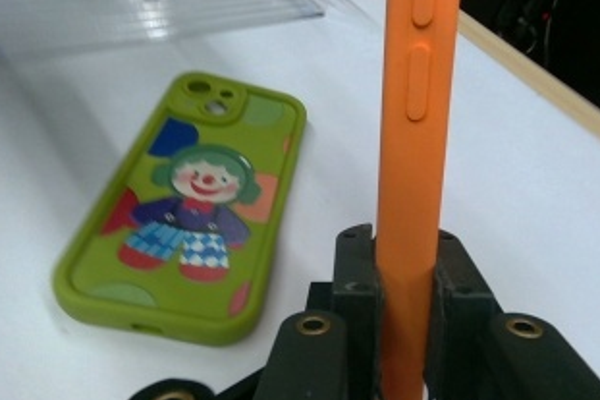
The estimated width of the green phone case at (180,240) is 7.4 centimeters.
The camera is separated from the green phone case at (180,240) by 17.1 centimeters.
